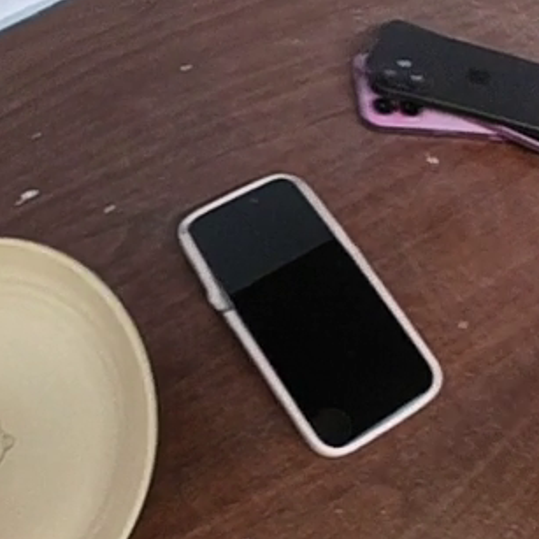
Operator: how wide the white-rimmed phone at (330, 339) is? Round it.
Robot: 8 centimeters.
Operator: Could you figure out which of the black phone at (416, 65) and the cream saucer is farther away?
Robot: The black phone.
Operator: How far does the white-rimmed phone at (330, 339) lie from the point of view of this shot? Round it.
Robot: 29 centimeters.
